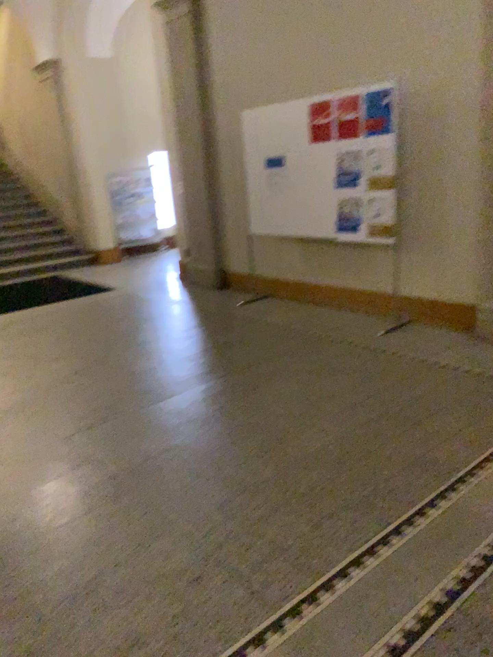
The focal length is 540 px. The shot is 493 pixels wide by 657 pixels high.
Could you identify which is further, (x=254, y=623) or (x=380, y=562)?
(x=380, y=562)

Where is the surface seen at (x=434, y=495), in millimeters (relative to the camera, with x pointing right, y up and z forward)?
(792, -732, 2285)

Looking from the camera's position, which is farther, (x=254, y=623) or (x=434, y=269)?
(x=434, y=269)

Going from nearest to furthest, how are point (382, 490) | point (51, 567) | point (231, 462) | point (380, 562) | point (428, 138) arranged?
point (380, 562) < point (51, 567) < point (382, 490) < point (231, 462) < point (428, 138)

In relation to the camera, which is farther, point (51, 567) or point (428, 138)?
point (428, 138)

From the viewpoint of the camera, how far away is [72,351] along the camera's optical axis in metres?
4.79

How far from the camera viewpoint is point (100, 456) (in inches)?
113

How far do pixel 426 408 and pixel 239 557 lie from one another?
157 cm

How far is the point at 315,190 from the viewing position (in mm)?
4918

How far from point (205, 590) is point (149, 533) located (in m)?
0.43

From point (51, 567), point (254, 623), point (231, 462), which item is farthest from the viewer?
point (231, 462)

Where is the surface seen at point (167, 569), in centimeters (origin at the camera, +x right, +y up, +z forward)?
(-29, -92, 202)

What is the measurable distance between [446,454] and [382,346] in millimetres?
1635

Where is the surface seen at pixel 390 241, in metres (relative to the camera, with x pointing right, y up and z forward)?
(1.20, 0.67, 4.52)

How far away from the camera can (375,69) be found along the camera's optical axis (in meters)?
4.41

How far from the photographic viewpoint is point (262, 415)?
3209 mm

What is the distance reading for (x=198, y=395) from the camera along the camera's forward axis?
3.58 m

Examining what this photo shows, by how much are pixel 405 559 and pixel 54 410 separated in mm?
2420

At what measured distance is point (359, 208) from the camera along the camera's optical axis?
4551 mm

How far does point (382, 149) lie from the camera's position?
167 inches

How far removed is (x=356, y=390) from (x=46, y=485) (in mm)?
1903

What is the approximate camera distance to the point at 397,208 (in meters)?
4.53

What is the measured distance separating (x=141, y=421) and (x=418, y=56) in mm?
3365
